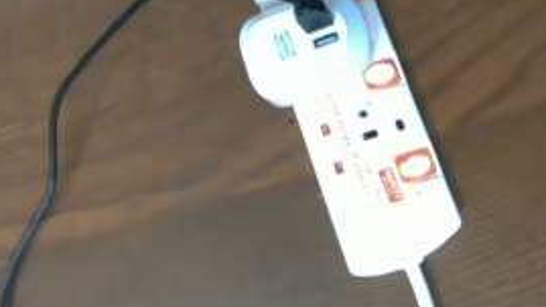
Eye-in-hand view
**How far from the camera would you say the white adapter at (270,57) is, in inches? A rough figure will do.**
Maybe 14 inches.

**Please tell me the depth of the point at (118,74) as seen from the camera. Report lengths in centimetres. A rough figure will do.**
Somewhere near 43 centimetres.

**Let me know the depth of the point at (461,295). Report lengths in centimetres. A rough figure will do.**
I'd say 38 centimetres.

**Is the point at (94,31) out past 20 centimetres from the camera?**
Yes

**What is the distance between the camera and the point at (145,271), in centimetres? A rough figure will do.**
It's roughly 41 centimetres from the lens.

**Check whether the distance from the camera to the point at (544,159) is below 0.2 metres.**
No

